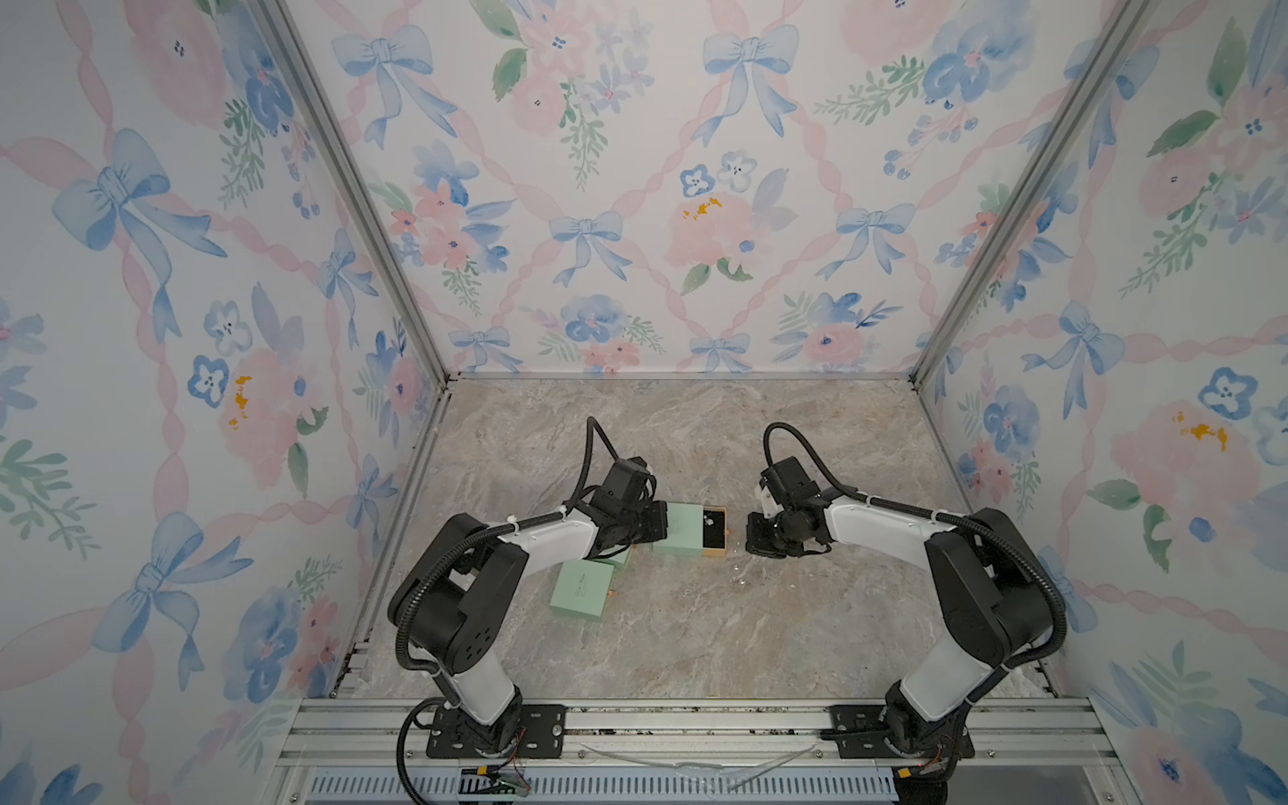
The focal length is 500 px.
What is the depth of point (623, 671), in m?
0.816
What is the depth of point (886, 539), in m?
0.592
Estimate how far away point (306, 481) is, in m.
0.784
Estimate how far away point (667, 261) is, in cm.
103.4
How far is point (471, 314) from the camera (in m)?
1.128
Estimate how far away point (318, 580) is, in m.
0.818
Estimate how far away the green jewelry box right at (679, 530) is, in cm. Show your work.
Physical size ≈ 10.5 cm
Edge pixels: (677, 556), (681, 503)
Size in pixels = √((681 − 677)² + (556 − 503)²) = 53 px
Depth = focal length × physical size ÷ size in pixels = 500 × 10.5 ÷ 53 = 99.1 cm
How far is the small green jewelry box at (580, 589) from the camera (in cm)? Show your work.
Physical size ≈ 9.9 cm
Edge pixels: (552, 589), (609, 589)
Size in pixels = 609 − 552 = 57 px
Depth = focal length × physical size ÷ size in pixels = 500 × 9.9 ÷ 57 = 86.8 cm
